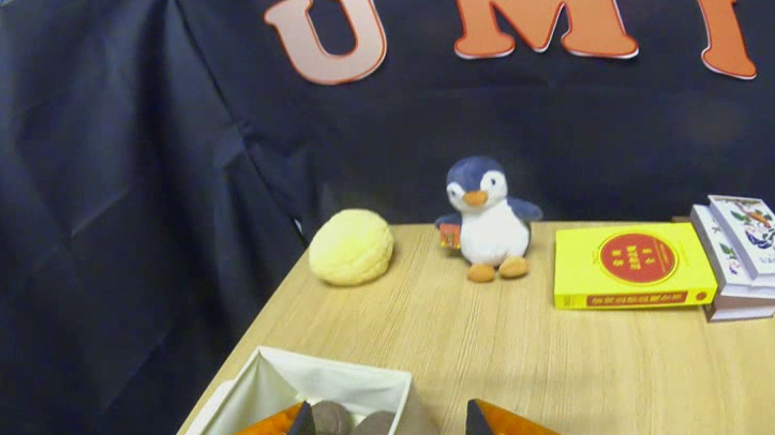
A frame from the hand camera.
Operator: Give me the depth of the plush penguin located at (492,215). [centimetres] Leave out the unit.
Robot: 55.6
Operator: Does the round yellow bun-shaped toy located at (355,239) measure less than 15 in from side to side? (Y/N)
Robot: Y
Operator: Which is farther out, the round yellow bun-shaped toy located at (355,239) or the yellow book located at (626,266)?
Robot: round yellow bun-shaped toy
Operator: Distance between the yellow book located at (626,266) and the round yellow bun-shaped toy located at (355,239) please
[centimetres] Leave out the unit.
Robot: 47.1
